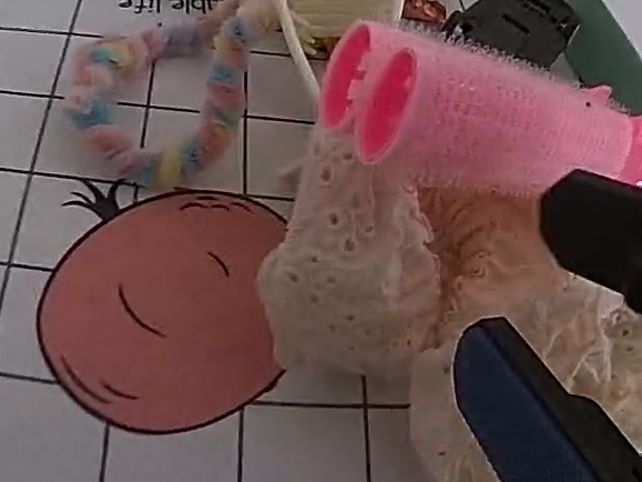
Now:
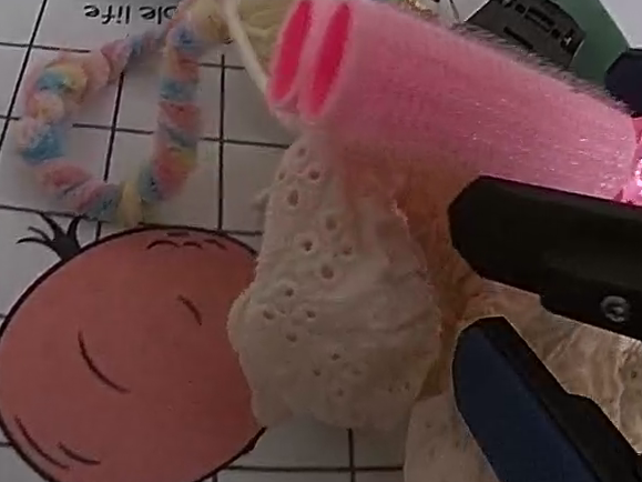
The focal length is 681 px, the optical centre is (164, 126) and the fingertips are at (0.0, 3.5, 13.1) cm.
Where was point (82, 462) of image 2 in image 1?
[122, 397]
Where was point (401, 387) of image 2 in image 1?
[405, 343]
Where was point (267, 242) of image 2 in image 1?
[298, 213]
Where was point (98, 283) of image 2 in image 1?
[136, 240]
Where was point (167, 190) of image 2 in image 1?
[207, 161]
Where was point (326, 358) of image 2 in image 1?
[342, 318]
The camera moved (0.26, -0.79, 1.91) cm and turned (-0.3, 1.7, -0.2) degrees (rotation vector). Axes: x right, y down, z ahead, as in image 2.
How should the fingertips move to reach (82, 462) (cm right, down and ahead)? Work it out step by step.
Match in image 1: (122, 397)
Lens distortion: too large to triangulate
Estimated depth ≈ 12.4 cm
Right of the camera ≈ -1.6 cm
Down from the camera ≈ 6.7 cm
Offset = (right, down, depth) − fingertips = (-1.6, 6.7, 12.4) − (0.0, 3.5, 13.1) = (-1.6, 3.2, -0.7) cm
Would the fingertips close on that exact spot? no
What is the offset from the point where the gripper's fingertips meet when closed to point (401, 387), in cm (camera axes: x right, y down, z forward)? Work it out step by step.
Match in image 1: (405, 343)
Lens distortion: too large to triangulate
Estimated depth ≈ 11.3 cm
Right of the camera ≈ 4.4 cm
Down from the camera ≈ 4.8 cm
Offset = (right, down, depth) − fingertips = (4.4, 4.8, 11.3) − (0.0, 3.5, 13.1) = (4.4, 1.3, -1.8) cm
Would the fingertips close on that exact spot? maybe
